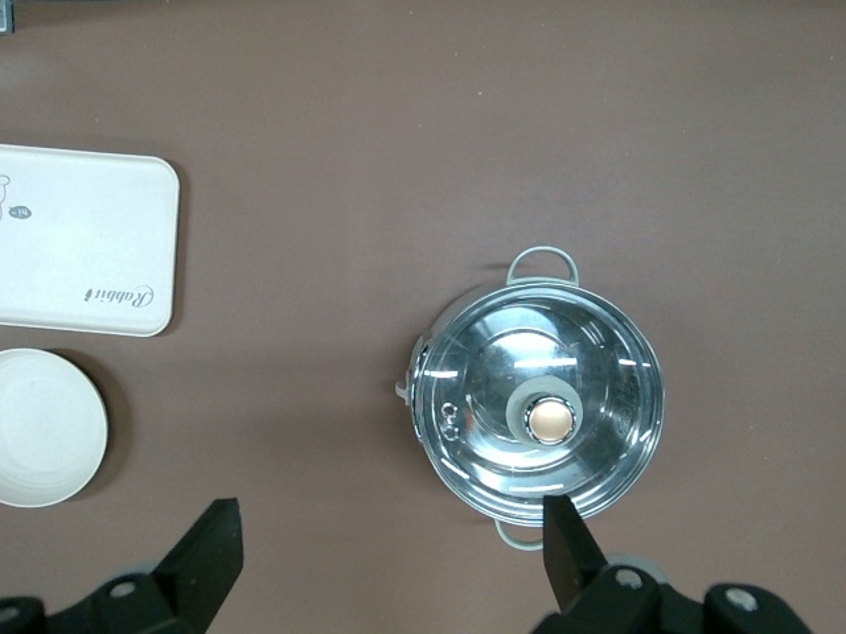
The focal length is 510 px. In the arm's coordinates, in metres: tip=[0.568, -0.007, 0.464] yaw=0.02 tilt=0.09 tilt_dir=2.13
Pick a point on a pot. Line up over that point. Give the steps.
Pot: at (533, 386)
Going straight down, the gripper lands at: (428, 362)
Gap right in the image ~ 0.099 m
Gap up in the image ~ -0.017 m
Image right, in the arm's axes = (cos(yaw), sin(yaw)) = (cos(0.02), sin(0.02)) = (1.000, 0.020)
Image up, in the arm's axes = (-sin(yaw), cos(yaw)) = (-0.020, 1.000)
Move = gap right * image right + gap up * image up = 0.099 * (1.000, 0.020) + (-0.017) * (-0.020, 1.000) = (0.099, -0.015) m
Target = tip + move = (0.568, -0.007) + (0.099, -0.015) = (0.667, -0.022) m
Distance to move = sqrt(0.099**2 + (-0.015)**2) = 0.100 m
Already lined up (within 0.02 m)? 0.100 >= 0.02, so no
